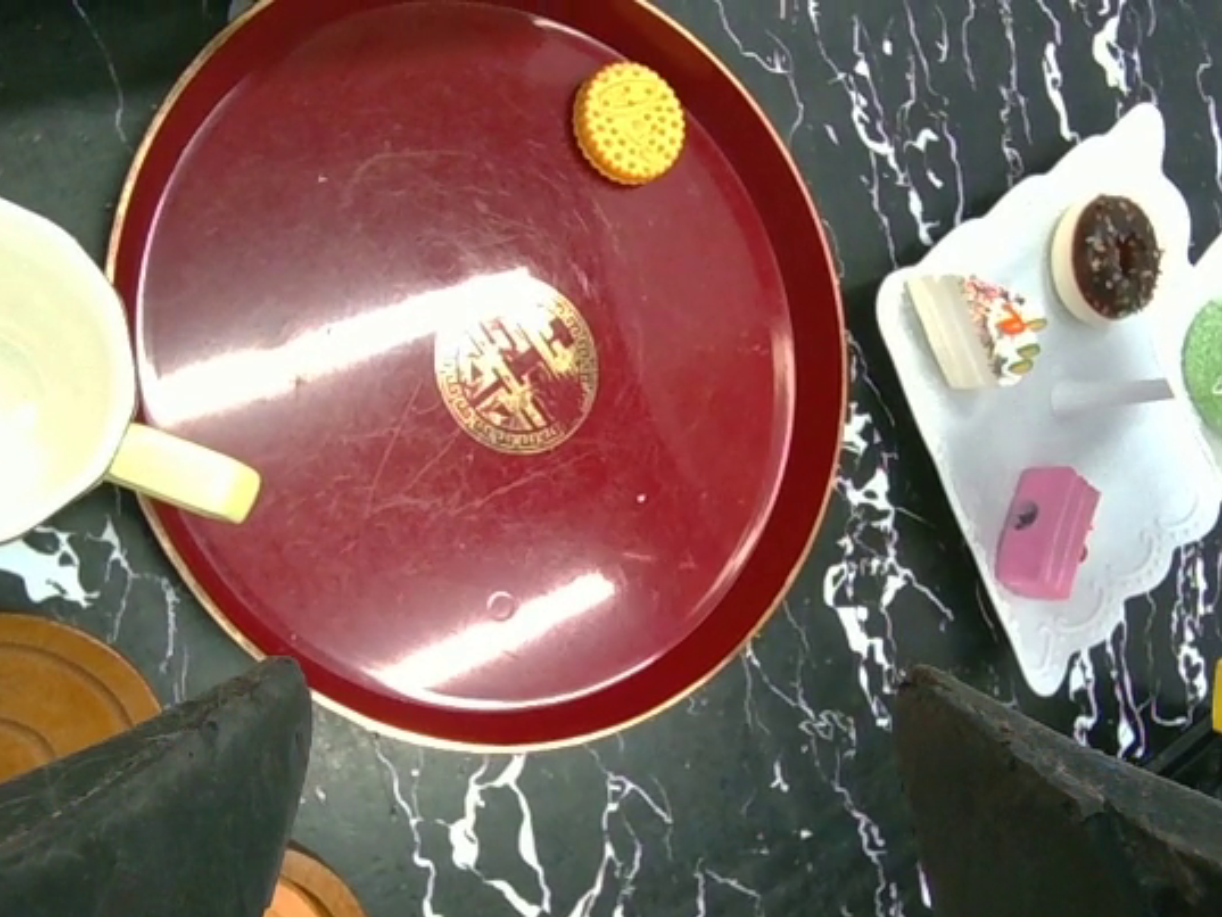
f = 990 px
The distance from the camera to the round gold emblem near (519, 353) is 395 millimetres.
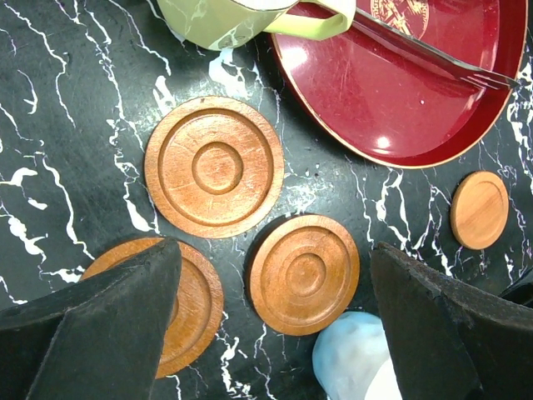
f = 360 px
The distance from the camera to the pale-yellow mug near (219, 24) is 200 millimetres.
